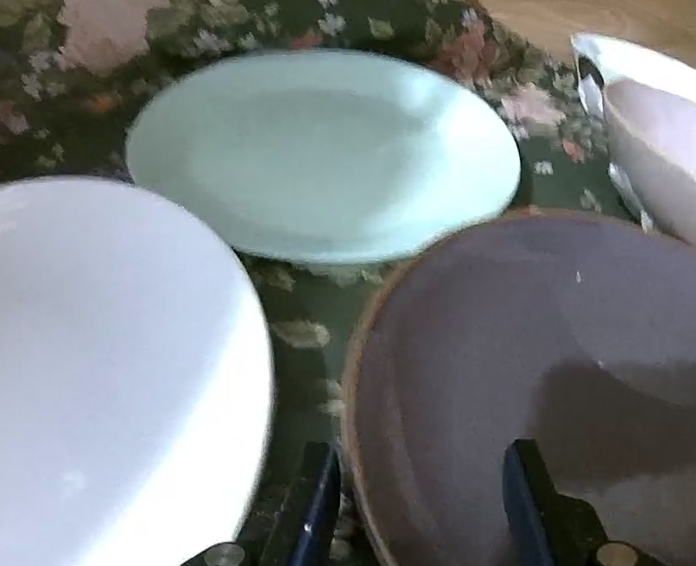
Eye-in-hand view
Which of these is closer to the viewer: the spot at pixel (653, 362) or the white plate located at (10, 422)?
The white plate located at (10, 422).
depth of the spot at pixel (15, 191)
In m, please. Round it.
0.18 metres.
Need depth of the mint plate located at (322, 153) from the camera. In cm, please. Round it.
25 centimetres.
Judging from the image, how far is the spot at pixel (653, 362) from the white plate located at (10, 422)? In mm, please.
219 millimetres.
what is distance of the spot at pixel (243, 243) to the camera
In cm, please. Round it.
19 centimetres.
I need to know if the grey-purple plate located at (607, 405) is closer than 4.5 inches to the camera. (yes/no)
No.
